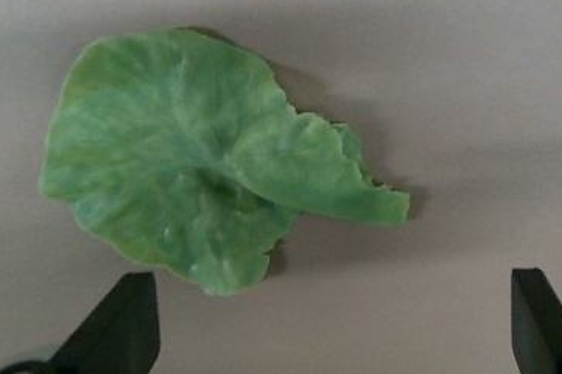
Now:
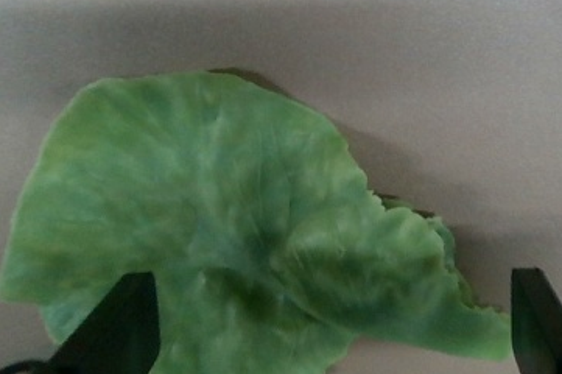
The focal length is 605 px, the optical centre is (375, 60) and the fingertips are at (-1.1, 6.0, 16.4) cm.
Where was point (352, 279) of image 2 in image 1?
[281, 168]
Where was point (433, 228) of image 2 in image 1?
[335, 128]
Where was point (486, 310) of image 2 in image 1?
[382, 188]
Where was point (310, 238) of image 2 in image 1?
[249, 140]
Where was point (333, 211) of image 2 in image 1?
[264, 119]
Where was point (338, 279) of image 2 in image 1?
[272, 169]
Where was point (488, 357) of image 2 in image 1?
[388, 223]
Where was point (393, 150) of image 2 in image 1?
[310, 78]
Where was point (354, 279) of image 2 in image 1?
[282, 168]
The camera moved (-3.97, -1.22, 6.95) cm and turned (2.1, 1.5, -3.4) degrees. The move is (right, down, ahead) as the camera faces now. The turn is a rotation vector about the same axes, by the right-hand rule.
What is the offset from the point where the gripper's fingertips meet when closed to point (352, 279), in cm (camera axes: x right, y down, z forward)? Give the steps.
Match in image 1: (281, 168)
Lens distortion: small
Corrected for the turn = (281, 168) rotated by (-2.1, -1.5, 3.4) degrees = (257, 185)
Parallax in x = 257 - 352 = -95 px
Pixels from centre = 257 - 375 = -118 px
Depth = (focal length * move right - pixels from centre * move ahead) / parallax = (605 * (-3.97) - (-118) * 6.95) / (-95) = (-2401.85 - (-820.1)) / (-95) = -1581.75 / (-95) = 16.6 cm
Right of the camera = (x - centre x) * depth / focal length = (352 - 375) * 16.6 / 605 = -0.6 cm
Down from the camera = (y - centre y) * depth / focal length = (279 - 60) * 16.6 / 605 = 6.0 cm
From the fingertips = (right, down, depth) - fingertips = (-0.6, 6.0, 16.6) - (-1.1, 6.0, 16.4) = (0.5, 0.0, 0.2) cm
If I closed now, would that point be between the fingertips? yes
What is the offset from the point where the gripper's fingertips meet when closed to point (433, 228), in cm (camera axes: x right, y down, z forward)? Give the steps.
Match in image 1: (335, 128)
Lens distortion: small
Corrected for the turn = (335, 128) rotated by (-2.1, -1.5, 3.4) degrees = (314, 148)
Parallax in x = 314 - 433 = -119 px
Pixels from centre = 314 - 375 = -61 px
Depth = (focal length * move right - pixels from centre * move ahead) / parallax = (605 * (-3.97) - (-61) * 6.95) / (-119) = (-2401.85 - (-423.95)) / (-119) = -1977.9 / (-119) = 16.6 cm
Right of the camera = (x - centre x) * depth / focal length = (433 - 375) * 16.6 / 605 = 1.6 cm
Down from the camera = (y - centre y) * depth / focal length = (228 - 60) * 16.6 / 605 = 4.6 cm
From the fingertips = (right, down, depth) - fingertips = (1.6, 4.6, 16.6) - (-1.1, 6.0, 16.4) = (2.7, -1.4, 0.2) cm
If I closed now, would that point be between the fingertips? maybe
